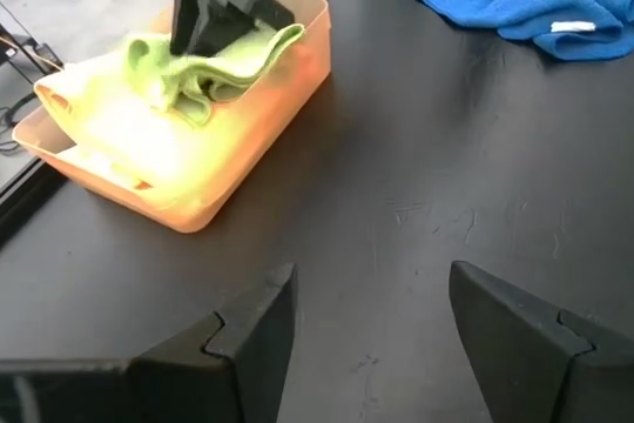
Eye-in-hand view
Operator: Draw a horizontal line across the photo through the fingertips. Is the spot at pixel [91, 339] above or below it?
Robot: In the photo, the spot at pixel [91, 339] is below the fingertips.
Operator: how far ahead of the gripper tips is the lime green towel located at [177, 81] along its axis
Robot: 21.5 centimeters from the fingertips.
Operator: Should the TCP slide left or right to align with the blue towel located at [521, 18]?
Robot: Pretty sure it's right.
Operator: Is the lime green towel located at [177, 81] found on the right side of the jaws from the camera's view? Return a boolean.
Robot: false
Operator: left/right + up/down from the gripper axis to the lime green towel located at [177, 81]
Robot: It's 13.8 centimeters left and 5.3 centimeters up.
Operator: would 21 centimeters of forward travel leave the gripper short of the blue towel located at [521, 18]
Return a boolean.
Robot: true
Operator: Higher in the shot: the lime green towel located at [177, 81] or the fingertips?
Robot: The lime green towel located at [177, 81] is higher in the shot.
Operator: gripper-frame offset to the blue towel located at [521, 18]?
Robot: Go 17.5 centimeters right, 11.4 centimeters up and 33.8 centimeters forward.
